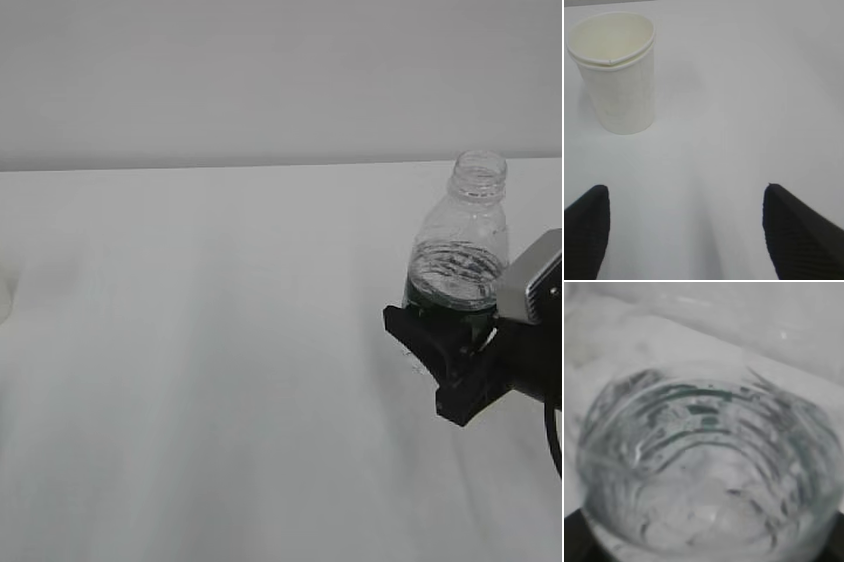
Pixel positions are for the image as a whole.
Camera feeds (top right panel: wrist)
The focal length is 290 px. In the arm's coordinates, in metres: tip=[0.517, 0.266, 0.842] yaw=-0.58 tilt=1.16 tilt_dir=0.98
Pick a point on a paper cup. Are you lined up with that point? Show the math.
Paper cup: pixel (614, 73)
Where the gripper would land, going straight down: (682, 278)
Gap right in the picture ≈ -0.050 m
Gap up in the picture ≈ 0.108 m
Picture right, in the arm's axes = (cos(yaw), sin(yaw)) = (cos(-0.58), sin(-0.58)) = (0.836, -0.548)
Picture up, in the arm's axes = (-sin(yaw), cos(yaw)) = (0.548, 0.836)
Move = gap right × picture right + gap up × picture up = -0.050 × (0.836, -0.548) + 0.108 × (0.548, 0.836) = (0.017, 0.118) m
New position = tip + move = (0.517, 0.266) + (0.017, 0.118) = (0.534, 0.384) m
Distance to move = √(0.017² + 0.118²) = 0.119 m
Lined up (within 0.02 m)? 0.119 ≥ 0.02, so no
